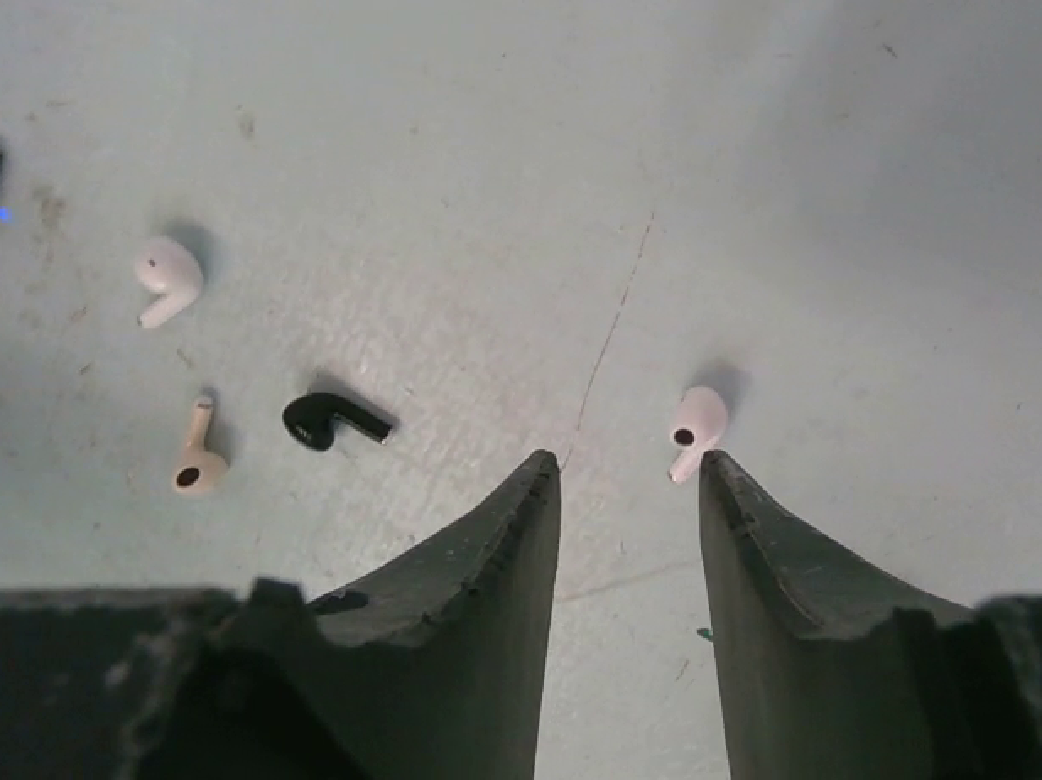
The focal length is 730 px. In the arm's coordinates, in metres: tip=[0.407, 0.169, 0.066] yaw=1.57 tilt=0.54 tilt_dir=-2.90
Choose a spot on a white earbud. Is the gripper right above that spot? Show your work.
White earbud: at (700, 417)
Where the gripper would land: (658, 366)
Gap right in the picture ≈ 0.012 m
Gap up in the picture ≈ -0.011 m
Picture right, in the arm's axes = (cos(yaw), sin(yaw)) = (cos(1.57), sin(1.57)) = (0.001, 1.000)
Picture up, in the arm's axes = (-sin(yaw), cos(yaw)) = (-1.000, 0.001)
Move = gap right × picture right + gap up × picture up = 0.012 × (0.001, 1.000) + (-0.011) × (-1.000, 0.001) = (0.011, 0.012) m
New position = tip + move = (0.407, 0.169) + (0.011, 0.012) = (0.418, 0.181) m
Length of the move = √(0.011² + 0.012²) = 0.016 m
Lined up (within 0.02 m)? 0.016 < 0.02, so yes
